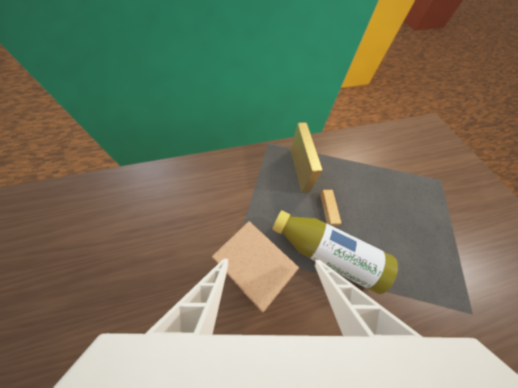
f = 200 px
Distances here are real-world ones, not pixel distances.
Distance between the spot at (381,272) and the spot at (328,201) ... 116 millimeters
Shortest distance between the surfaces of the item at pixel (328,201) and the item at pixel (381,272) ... 13 millimeters
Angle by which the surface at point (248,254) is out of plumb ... 90 deg
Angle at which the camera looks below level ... 62 deg
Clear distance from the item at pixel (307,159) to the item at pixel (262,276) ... 130 millimeters
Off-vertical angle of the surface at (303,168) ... 0 deg
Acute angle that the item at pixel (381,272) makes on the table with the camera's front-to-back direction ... 67 deg
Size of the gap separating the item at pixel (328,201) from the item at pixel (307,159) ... 18 millimeters
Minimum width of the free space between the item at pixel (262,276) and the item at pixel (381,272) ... 42 millimeters
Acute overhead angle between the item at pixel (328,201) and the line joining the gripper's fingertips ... 86 deg
